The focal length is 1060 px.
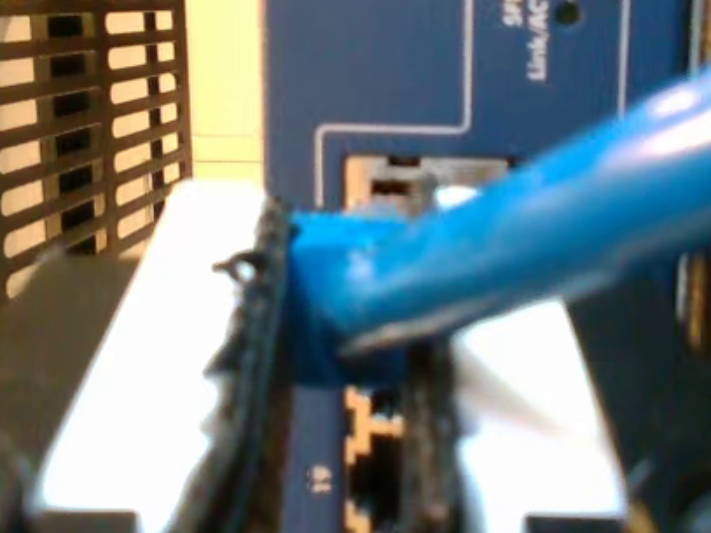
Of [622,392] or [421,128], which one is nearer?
[622,392]

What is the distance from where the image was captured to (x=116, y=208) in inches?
17.48

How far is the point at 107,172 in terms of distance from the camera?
1.427ft

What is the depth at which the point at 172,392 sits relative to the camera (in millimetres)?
76

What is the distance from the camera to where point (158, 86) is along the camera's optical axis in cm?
48.9

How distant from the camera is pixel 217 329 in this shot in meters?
0.083

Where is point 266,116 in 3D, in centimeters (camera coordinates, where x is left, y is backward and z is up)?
(1.0, -11.5, 1.6)

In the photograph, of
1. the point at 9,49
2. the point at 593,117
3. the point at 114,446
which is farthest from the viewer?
the point at 9,49

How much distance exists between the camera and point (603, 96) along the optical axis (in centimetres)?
10.8

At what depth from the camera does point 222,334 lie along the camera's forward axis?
0.272 feet

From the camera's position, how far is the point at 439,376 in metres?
0.080

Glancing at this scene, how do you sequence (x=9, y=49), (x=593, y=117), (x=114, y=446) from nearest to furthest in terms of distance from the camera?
(x=114, y=446) < (x=593, y=117) < (x=9, y=49)

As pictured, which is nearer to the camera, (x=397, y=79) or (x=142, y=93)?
(x=397, y=79)

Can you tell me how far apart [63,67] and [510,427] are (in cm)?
35.1

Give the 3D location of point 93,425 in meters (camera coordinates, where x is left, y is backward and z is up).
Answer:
(0.018, -0.072, -0.011)

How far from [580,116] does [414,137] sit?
17 mm

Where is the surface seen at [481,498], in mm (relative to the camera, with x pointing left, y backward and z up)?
(-8, -67, -14)

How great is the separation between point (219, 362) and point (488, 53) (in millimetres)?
48

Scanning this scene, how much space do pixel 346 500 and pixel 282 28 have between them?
5.3 cm

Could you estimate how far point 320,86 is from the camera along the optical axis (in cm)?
11.3

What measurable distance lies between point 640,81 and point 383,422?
0.046 metres
